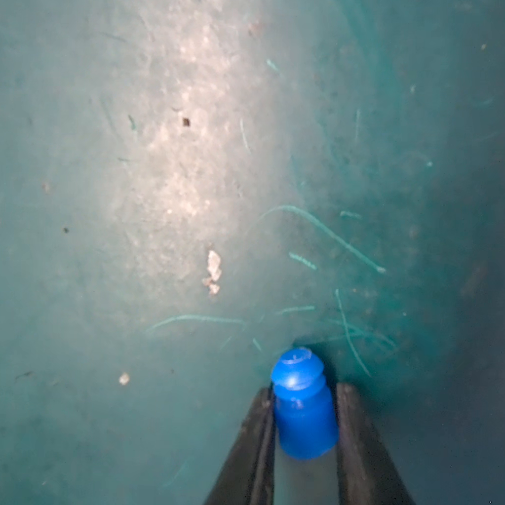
**Question:** How far is it from the fingertips to the gripped stopper located at x=304, y=419?
**Answer:** 0.4in

